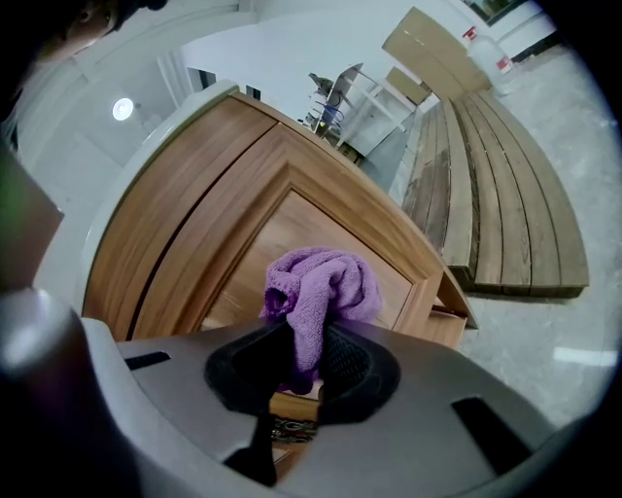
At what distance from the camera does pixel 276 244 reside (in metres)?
0.118

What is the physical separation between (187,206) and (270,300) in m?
0.099

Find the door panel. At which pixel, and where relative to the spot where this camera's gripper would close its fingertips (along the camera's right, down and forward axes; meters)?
(244,229), offset (-0.041, -0.064, 0.000)

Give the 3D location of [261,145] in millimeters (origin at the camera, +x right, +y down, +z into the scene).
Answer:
(-41, -87, 113)

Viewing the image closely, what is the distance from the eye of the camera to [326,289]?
0.297ft

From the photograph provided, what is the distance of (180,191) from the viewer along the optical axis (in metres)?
0.094

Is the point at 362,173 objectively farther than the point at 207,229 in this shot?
Yes

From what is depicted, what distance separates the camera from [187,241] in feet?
0.304

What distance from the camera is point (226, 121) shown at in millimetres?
108

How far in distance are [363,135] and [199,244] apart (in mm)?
2441

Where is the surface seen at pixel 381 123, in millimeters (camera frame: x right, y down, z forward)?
(959, -1565, 1466)

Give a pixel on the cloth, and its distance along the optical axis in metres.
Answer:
(321, 287), 0.091 metres

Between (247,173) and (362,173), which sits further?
(362,173)

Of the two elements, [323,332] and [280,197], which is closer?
[323,332]

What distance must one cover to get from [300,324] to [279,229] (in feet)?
0.243

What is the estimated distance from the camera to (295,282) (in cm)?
9.6

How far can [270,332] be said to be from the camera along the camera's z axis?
0.234 ft

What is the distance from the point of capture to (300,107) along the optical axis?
77.12 inches

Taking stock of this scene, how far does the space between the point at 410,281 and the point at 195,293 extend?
22.0 cm
